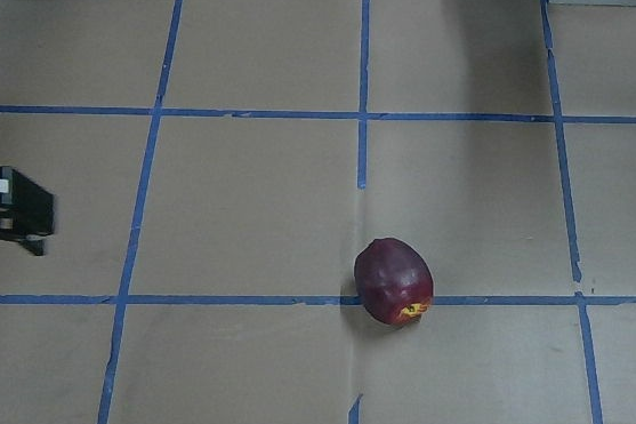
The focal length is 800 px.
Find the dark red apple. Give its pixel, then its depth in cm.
(394, 282), 79.3 cm
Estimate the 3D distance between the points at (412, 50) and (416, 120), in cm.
10.9
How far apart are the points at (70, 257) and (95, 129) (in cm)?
16.5
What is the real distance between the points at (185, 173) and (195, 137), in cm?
5.0
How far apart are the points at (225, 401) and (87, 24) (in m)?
0.536
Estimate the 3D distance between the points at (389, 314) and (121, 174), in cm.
36.2
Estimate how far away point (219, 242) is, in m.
0.876
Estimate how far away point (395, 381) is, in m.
0.811
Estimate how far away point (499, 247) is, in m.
0.892
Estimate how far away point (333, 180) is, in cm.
92.5
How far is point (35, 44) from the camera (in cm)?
99.8
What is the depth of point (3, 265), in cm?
85.7
